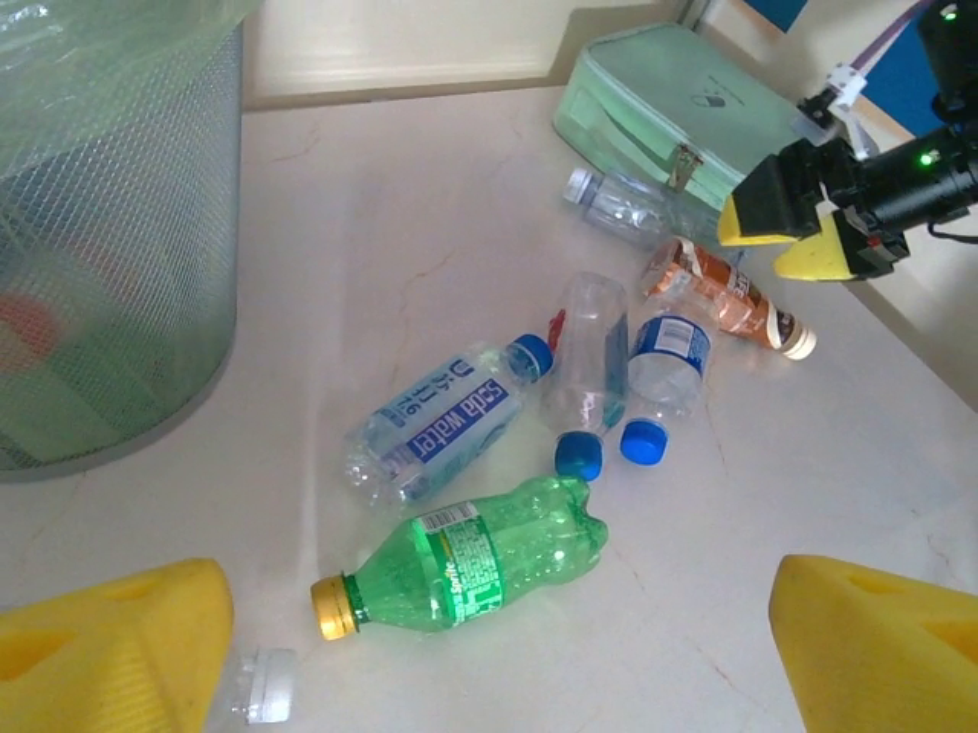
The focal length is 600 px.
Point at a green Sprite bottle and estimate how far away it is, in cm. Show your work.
Location: (476, 561)
Endpoints: (316, 614), (592, 516)
Size in pixels = sqrt((592 - 316)^2 + (614 - 516)^2) = 293 px
True size: about 15.4 cm
Distance from the camera = focal length * true size / size in pixels = 600 * 15.4 / 293 = 31.5 cm
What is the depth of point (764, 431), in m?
0.49
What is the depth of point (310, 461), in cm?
37.3
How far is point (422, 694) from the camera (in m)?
0.32
